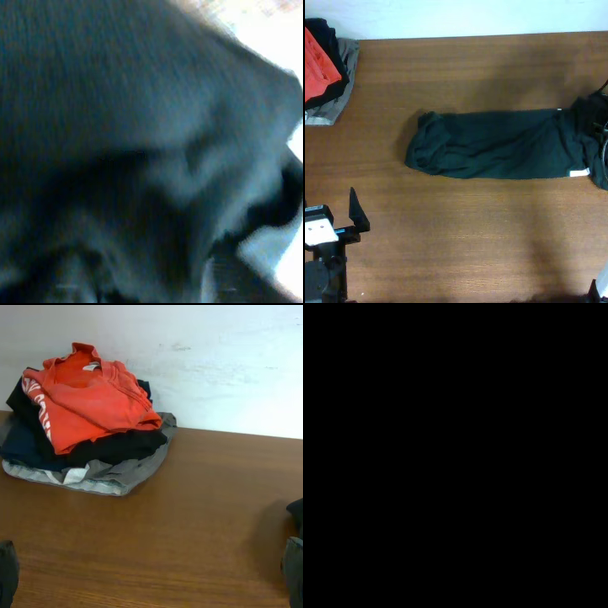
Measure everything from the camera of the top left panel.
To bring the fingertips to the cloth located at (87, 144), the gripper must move 18 millimetres to the left, 36 millimetres up and 10 millimetres forward.
